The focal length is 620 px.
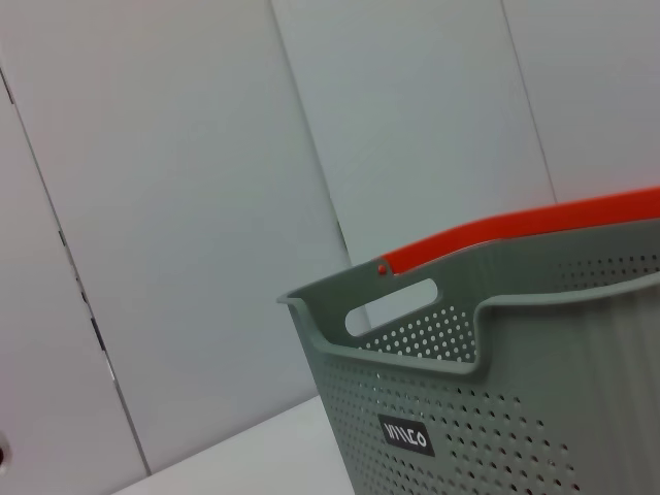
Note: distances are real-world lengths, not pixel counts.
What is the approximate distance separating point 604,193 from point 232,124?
53.2 centimetres

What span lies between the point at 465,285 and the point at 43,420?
540 mm

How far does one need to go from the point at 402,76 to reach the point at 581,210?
286mm

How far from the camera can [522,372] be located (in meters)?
0.29

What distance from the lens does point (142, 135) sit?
0.84 m

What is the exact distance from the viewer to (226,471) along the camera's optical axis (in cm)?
73.9

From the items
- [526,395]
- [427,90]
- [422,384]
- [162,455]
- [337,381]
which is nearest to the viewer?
[526,395]

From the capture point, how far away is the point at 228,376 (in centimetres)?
87.3

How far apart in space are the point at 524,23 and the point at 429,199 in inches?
9.51

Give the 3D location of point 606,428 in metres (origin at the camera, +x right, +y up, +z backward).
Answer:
(0.115, -0.076, -0.268)

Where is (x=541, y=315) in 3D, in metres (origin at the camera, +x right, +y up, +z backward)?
(0.088, -0.028, -0.270)

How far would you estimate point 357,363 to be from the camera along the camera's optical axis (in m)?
0.43

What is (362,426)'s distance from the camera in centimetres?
46.2

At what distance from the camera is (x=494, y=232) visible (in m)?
0.64

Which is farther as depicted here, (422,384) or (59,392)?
(59,392)

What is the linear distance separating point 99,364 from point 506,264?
20.66 inches

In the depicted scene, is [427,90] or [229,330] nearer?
[427,90]

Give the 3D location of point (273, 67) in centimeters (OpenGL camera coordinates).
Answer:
(-9.2, 27.0, -92.4)

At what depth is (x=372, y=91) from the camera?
790mm

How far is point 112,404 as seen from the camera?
81.1 cm

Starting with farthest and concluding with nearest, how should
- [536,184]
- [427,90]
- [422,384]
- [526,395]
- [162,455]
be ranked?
[162,455], [427,90], [536,184], [422,384], [526,395]

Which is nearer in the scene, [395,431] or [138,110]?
[395,431]

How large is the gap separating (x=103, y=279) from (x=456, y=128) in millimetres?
485
